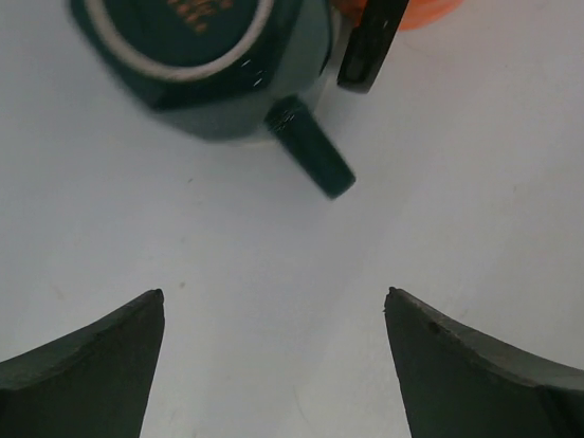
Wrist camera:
Where does the dark green mug at (216, 69) sit laterally compared with the fingertips? (in centimetres)
=> Left 1.4 cm.
